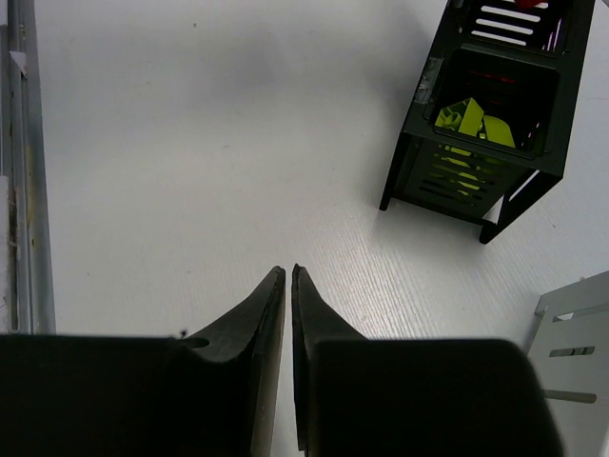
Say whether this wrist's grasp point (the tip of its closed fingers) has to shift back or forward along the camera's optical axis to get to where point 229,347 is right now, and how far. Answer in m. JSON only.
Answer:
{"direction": "back", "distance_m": 0.076}

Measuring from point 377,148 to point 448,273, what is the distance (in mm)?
151

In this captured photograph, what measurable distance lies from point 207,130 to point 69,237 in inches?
7.26

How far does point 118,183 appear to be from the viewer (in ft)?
1.33

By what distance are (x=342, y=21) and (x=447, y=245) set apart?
1.042 ft

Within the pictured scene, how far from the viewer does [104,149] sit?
0.42m

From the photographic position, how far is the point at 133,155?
16.41 inches

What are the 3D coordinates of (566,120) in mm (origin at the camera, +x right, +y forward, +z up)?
(177, 249, 77)

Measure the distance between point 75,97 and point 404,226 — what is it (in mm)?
422

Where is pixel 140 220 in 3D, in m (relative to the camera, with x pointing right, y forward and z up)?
(-0.171, 0.387, 0.014)

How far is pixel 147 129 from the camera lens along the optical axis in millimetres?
429

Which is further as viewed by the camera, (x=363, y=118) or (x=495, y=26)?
(x=363, y=118)

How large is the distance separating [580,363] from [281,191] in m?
0.28

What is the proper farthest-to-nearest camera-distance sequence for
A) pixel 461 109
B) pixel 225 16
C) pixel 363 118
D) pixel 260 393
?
pixel 225 16 > pixel 363 118 > pixel 461 109 > pixel 260 393

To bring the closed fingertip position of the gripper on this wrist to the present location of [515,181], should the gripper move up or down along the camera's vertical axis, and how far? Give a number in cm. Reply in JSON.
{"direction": "up", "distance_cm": 5.5}

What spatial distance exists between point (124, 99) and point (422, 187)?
1.198 ft

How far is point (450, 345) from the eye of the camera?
0.114 feet

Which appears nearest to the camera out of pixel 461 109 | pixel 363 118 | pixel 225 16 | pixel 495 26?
pixel 461 109

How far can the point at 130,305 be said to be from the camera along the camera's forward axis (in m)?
0.35

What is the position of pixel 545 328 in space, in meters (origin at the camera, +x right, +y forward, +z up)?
(0.193, 0.295, -0.076)

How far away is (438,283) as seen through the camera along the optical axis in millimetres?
345

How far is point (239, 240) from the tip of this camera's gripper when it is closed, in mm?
231

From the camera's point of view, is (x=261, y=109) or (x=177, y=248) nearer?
(x=177, y=248)

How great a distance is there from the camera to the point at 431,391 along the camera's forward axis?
31 mm

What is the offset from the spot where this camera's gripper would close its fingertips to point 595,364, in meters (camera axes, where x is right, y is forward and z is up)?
(0.179, 0.070, -0.061)

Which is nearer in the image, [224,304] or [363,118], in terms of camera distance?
[224,304]

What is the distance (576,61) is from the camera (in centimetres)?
26.6
